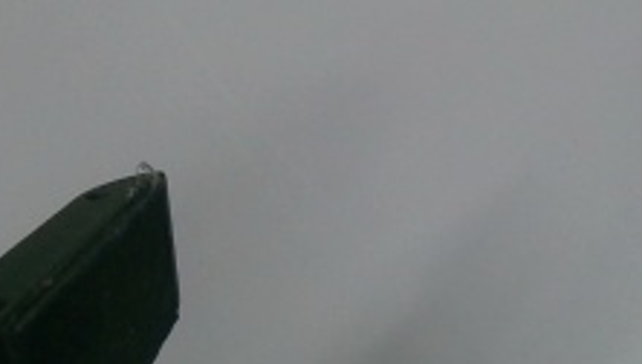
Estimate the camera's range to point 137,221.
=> around 8.6 cm
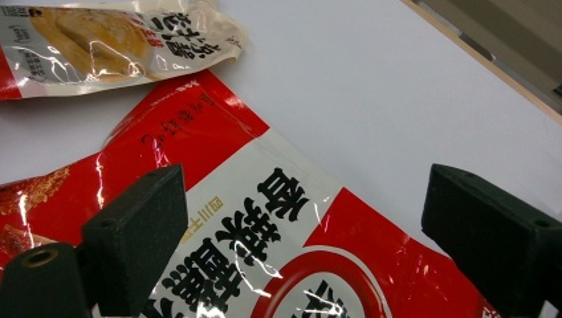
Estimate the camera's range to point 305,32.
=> around 26.1 cm
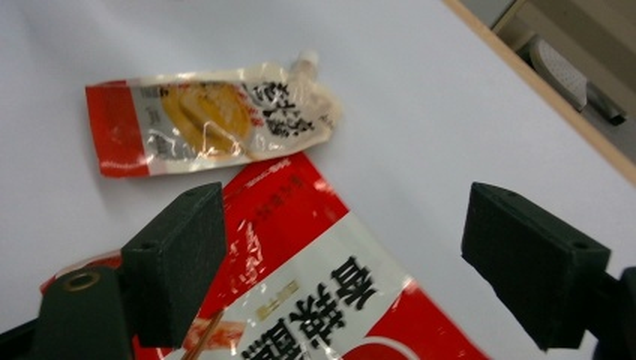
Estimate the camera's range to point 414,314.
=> around 19.1 cm
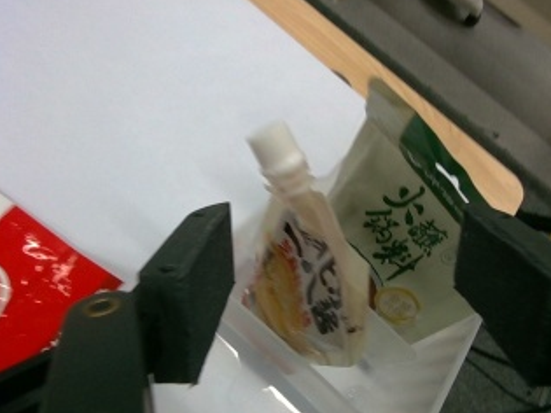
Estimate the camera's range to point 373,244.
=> around 23.9 cm
